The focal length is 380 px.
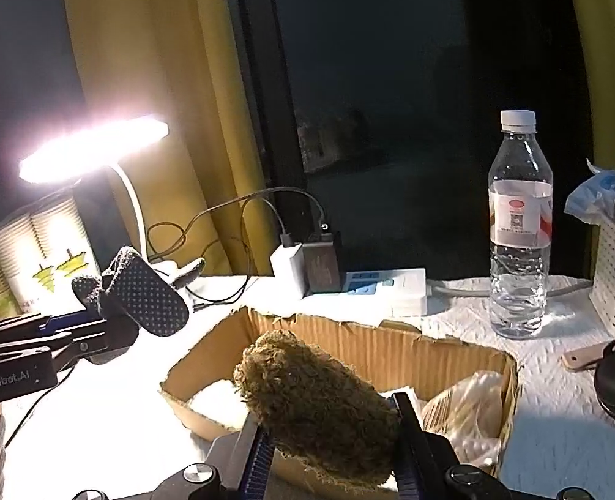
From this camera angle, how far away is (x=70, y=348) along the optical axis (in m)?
0.168

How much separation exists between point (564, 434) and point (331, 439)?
248 millimetres

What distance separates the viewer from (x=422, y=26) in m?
0.715

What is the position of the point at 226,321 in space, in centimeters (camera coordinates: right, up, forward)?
(-7.9, -6.7, 35.2)

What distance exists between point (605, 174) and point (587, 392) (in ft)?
0.779

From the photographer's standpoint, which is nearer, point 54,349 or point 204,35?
point 54,349

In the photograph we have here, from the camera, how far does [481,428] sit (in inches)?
7.18

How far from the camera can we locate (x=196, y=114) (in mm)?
606

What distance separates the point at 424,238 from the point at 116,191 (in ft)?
2.333

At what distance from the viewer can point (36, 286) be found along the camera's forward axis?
16.85 inches

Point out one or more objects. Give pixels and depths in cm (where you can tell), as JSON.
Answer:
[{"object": "brown fuzzy plush", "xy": [317, 406], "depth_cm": 9.1}, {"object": "box", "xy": [457, 350], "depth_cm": 25.6}, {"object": "water bottle", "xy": [518, 246]}]

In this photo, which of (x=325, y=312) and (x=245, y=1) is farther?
(x=245, y=1)

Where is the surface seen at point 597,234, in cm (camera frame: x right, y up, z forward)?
(70.3, 6.5, 72.3)

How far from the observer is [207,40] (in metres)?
0.522

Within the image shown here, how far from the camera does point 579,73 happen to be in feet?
2.125

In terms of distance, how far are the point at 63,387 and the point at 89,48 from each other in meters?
0.535

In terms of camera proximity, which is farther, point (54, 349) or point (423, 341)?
point (423, 341)

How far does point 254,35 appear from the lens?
714mm
